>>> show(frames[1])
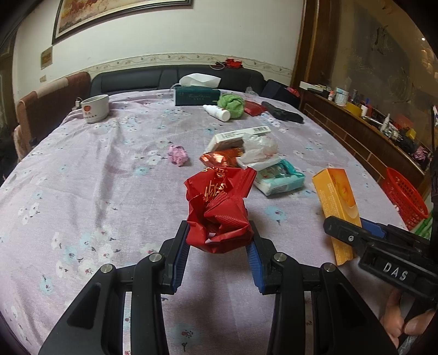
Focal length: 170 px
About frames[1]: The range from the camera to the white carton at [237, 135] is 23 centimeters.
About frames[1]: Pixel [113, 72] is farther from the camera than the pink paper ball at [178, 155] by 96 centimeters.
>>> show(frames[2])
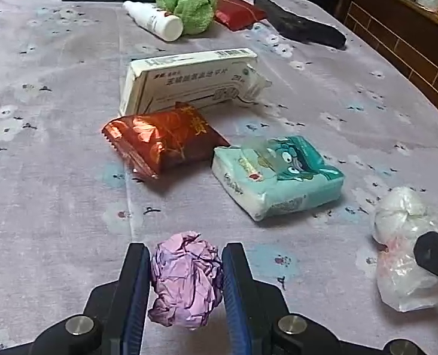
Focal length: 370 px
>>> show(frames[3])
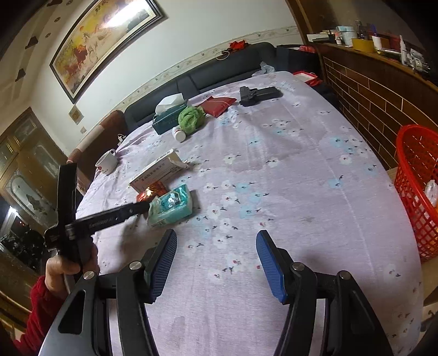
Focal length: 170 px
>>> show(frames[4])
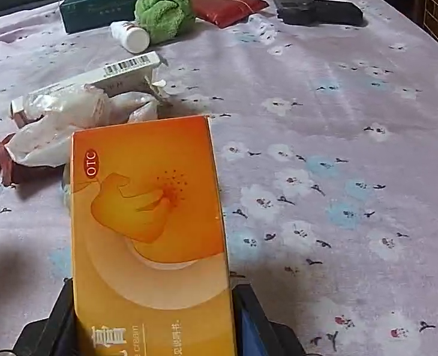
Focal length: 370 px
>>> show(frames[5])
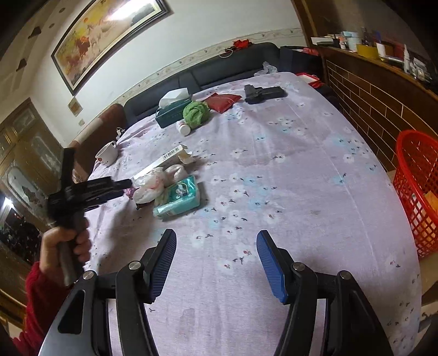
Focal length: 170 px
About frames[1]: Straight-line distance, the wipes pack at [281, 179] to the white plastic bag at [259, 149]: 5 centimeters.
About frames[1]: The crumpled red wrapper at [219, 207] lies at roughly 11 centimeters from the camera.
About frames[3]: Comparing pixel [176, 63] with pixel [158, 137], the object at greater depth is pixel [176, 63].
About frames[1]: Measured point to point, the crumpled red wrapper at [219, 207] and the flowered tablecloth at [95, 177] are 19 centimeters apart.
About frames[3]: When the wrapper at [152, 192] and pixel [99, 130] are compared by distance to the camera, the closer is the wrapper at [152, 192].
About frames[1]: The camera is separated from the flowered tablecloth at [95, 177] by 19 centimeters.
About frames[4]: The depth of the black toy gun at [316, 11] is 44 centimeters.
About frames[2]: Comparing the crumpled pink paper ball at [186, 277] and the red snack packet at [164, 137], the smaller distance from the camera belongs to the crumpled pink paper ball.
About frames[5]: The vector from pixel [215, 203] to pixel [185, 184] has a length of 6 centimeters.
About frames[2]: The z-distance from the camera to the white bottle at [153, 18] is 38 centimeters.
